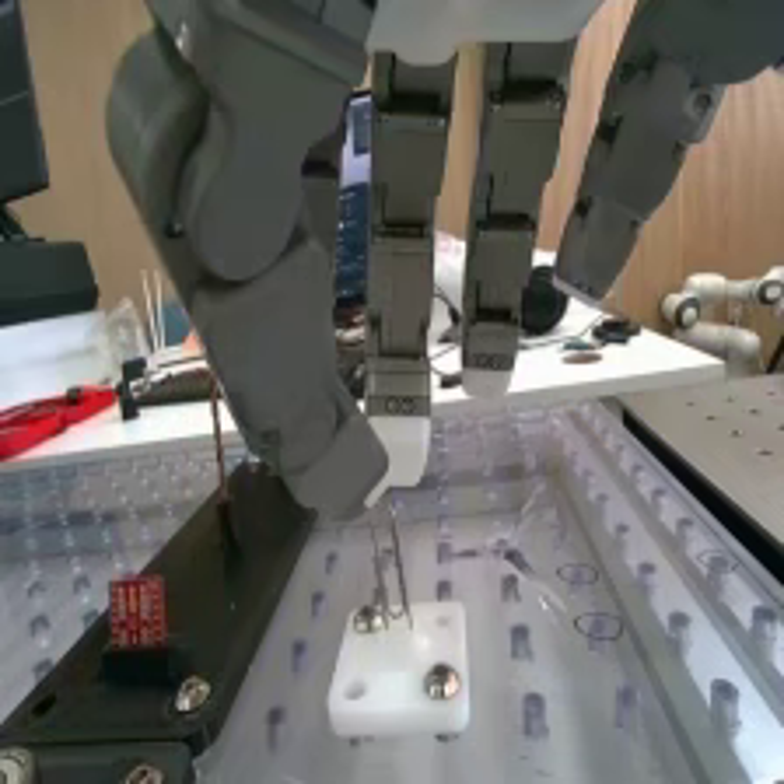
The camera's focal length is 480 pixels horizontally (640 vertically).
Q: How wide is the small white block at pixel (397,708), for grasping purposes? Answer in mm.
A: I'd estimate 39 millimetres.
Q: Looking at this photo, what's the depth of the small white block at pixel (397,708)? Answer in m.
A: About 0.131 metres.
